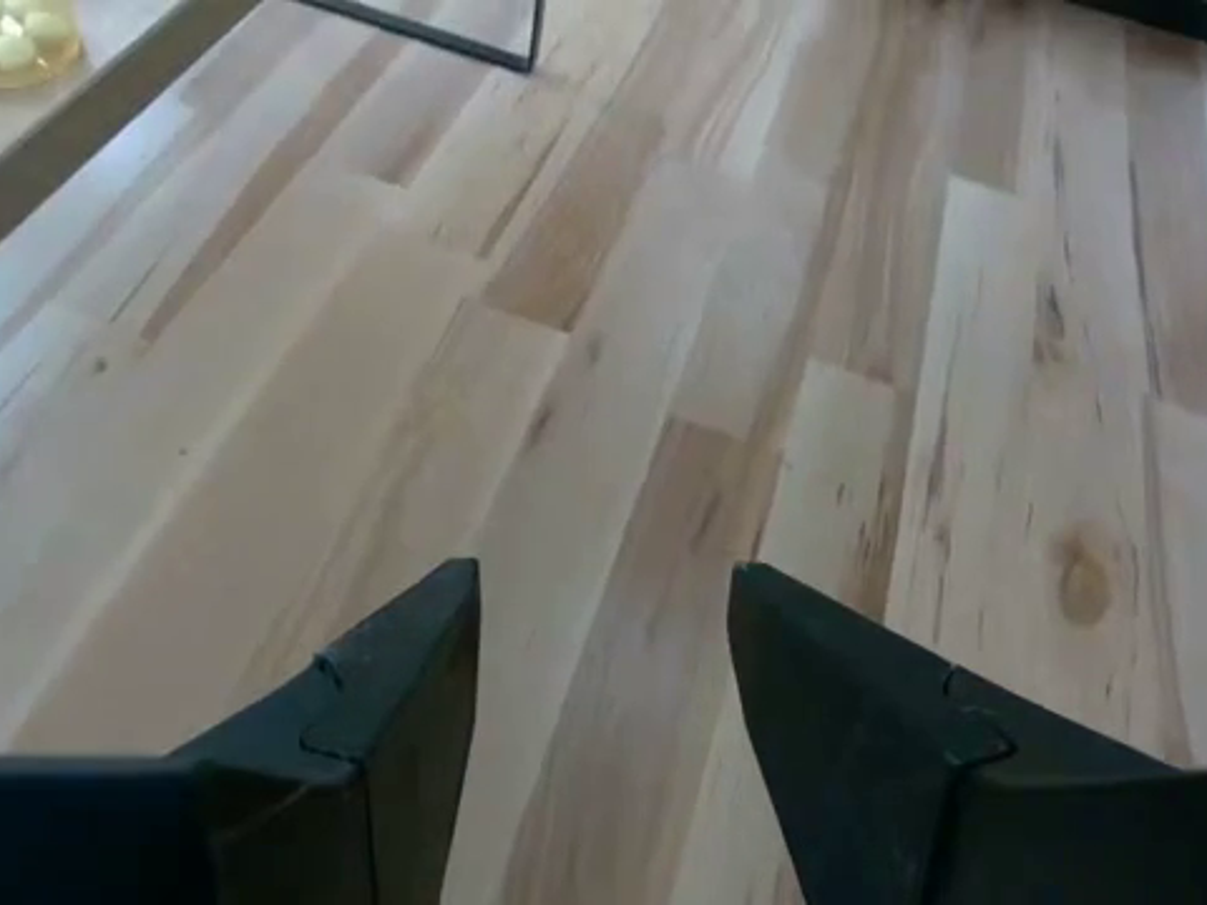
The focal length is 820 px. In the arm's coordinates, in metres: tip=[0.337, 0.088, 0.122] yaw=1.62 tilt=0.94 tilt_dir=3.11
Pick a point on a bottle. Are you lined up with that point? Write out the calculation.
Bottle: pixel (6, 38)
Going straight down, the gripper lands at: (535, 800)
Error right in the image: about -0.102 m
Error up in the image: about 0.089 m
Image right, in the arm's axes = (cos(yaw), sin(yaw)) = (cos(1.62), sin(1.62)) = (-0.049, 0.999)
Image up, in the arm's axes = (-sin(yaw), cos(yaw)) = (-0.999, -0.049)
Move = error right * image right + error up * image up = -0.102 * (-0.049, 0.999) + 0.089 * (-0.999, -0.049) = (-0.084, -0.106) m
New position = tip + move = (0.337, 0.088) + (-0.084, -0.106) = (0.253, -0.018) m
Length of the move = sqrt((-0.084)^2 + (-0.106)^2) = 0.135 m
Lined up (within 0.02 m)? 0.135 >= 0.02, so no
